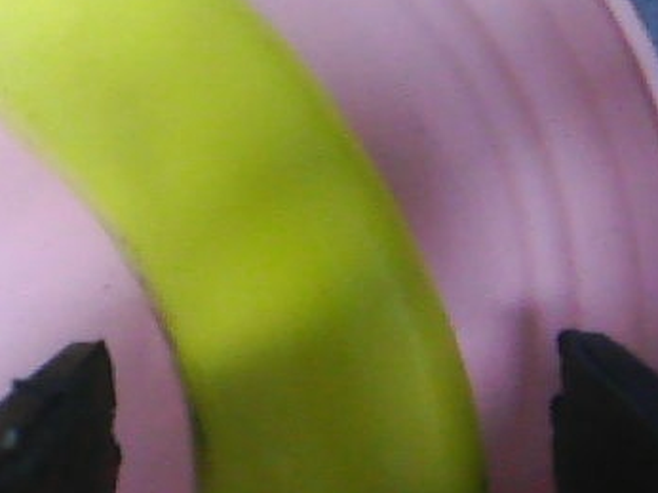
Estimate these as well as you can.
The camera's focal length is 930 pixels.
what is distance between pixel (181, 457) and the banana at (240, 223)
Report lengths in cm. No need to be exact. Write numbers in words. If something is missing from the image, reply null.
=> Four centimetres.
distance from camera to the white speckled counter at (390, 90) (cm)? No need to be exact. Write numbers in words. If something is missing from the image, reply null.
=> null
